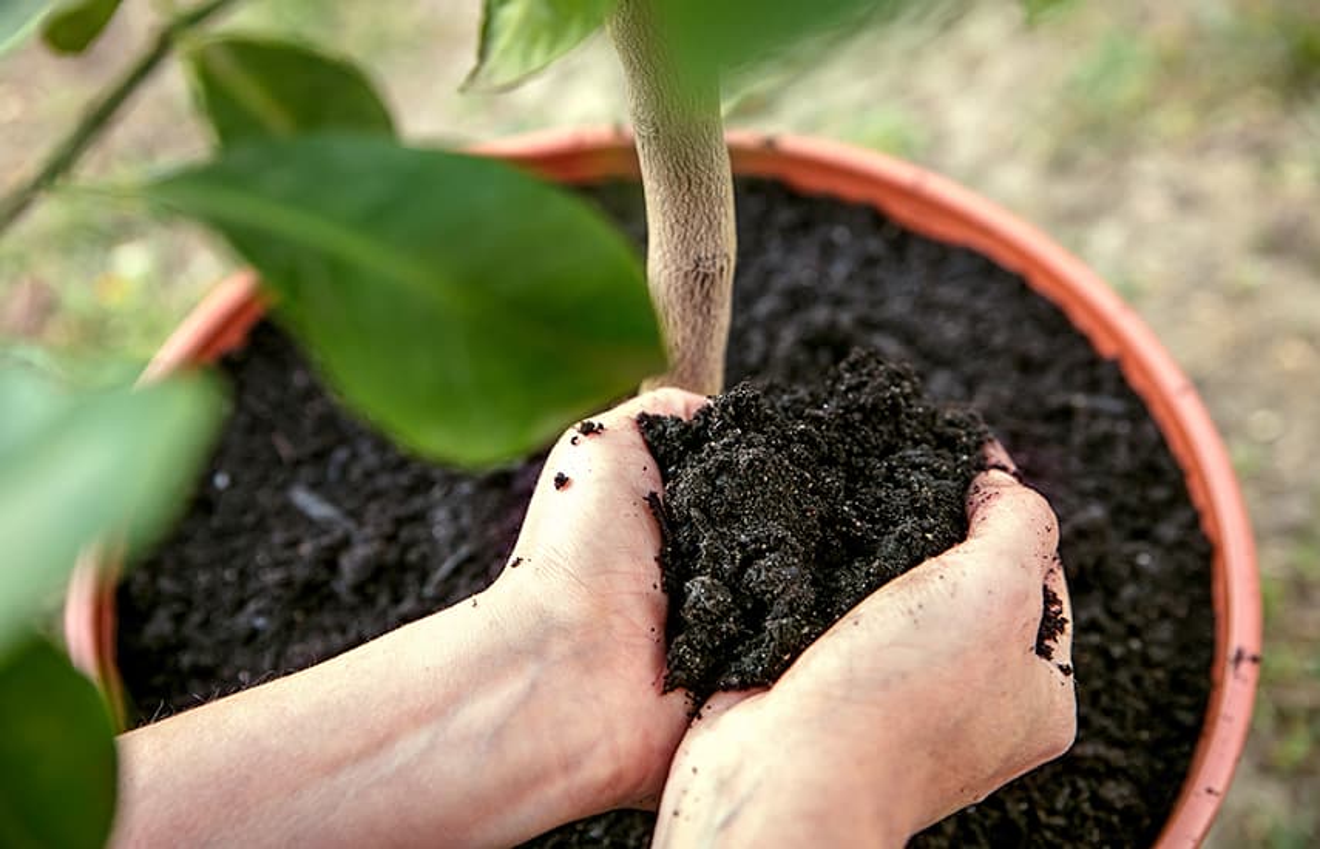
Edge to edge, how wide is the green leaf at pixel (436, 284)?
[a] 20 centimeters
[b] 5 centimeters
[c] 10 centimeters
[b] 5 centimeters
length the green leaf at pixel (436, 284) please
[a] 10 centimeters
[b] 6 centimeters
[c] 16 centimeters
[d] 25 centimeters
[a] 10 centimeters
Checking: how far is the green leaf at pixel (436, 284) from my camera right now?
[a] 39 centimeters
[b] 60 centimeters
[a] 39 centimeters
